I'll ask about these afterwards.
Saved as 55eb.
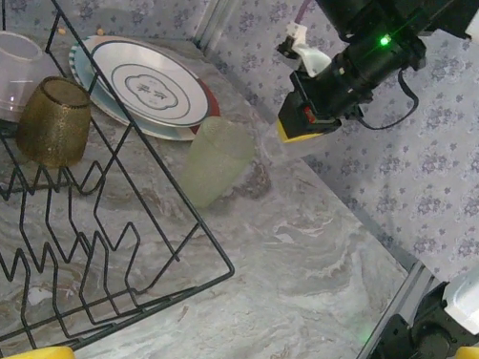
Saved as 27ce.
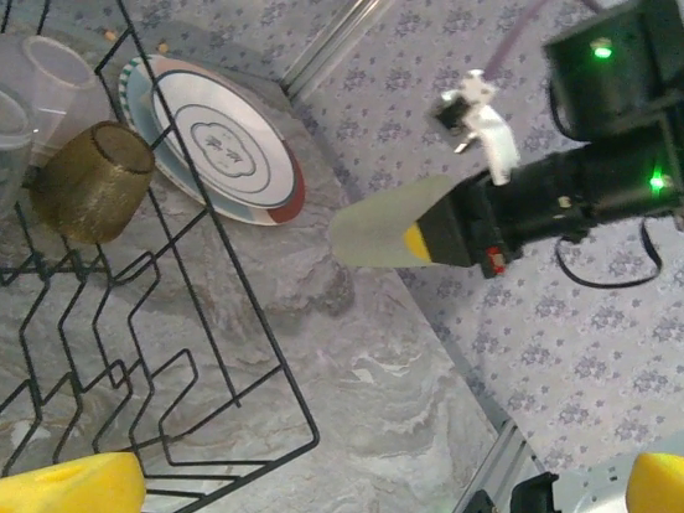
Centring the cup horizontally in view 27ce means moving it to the right.
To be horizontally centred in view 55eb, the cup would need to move right.
